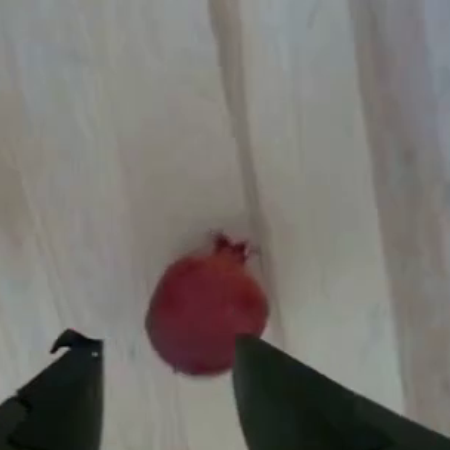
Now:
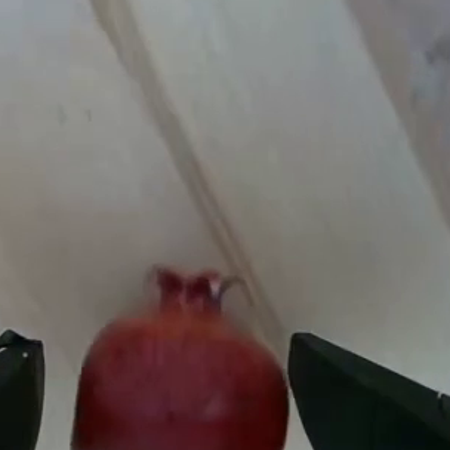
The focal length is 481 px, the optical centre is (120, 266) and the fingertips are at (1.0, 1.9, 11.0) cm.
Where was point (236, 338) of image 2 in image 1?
[250, 280]
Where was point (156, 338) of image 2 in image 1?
[207, 269]
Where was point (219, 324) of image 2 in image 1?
[244, 270]
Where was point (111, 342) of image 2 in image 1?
[185, 263]
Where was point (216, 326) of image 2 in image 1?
[242, 270]
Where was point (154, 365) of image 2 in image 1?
[204, 282]
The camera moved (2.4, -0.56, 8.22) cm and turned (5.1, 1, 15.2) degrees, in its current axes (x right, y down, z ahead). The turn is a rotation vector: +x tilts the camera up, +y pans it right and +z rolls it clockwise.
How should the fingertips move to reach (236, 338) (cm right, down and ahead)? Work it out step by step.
In image 1: (250, 280)
Lens distortion: small
Corrected for the turn = (250, 280) rotated by (-5.1, -1, -15.2) degrees = (246, 289)
Parallax in y = 289 − 338 = -49 px
Pixels from centre = 289 − 266 = 23 px
Depth = (focal length × move down − pixels from centre × move ahead) / parallax = (481 × (-0.56) − 23 × 8.22) / (-49) = (-269.36 − 189.06) / (-49) = -458.42 / (-49) = 9.4 cm
Right of the camera = (x − centre x) × depth / focal length = (236 − 120) × 9.4 / 481 = 2.3 cm
Down from the camera = (y − centre y) × depth / focal length = (338 − 266) × 9.4 / 481 = 1.4 cm
From the fingertips = (right, down, depth) − fingertips = (2.3, 1.4, 9.4) − (1.0, 1.9, 11.0) = (1.3, -0.5, -1.6) cm
Between the fingers? maybe
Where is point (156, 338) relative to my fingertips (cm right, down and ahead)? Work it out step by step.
In image 1: (207, 269)
Lens distortion: small
Corrected for the turn = (207, 269) rotated by (-5.1, -1, -15.2) degrees = (202, 290)
Parallax in y = 290 − 338 = -48 px
Pixels from centre = 290 − 266 = 24 px
Depth = (focal length × move down − pixels from centre × move ahead) / parallax = (481 × (-0.56) − 24 × 8.22) / (-48) = (-269.36 − 197.28) / (-48) = -466.64 / (-48) = 9.7 cm
Right of the camera = (x − centre x) × depth / focal length = (156 − 120) × 9.7 / 481 = 0.7 cm
Down from the camera = (y − centre y) × depth / focal length = (338 − 266) × 9.7 / 481 = 1.5 cm
From the fingertips = (right, down, depth) − fingertips = (0.7, 1.5, 9.7) − (1.0, 1.9, 11.0) = (-0.3, -0.4, -1.3) cm
Between the fingers? yes
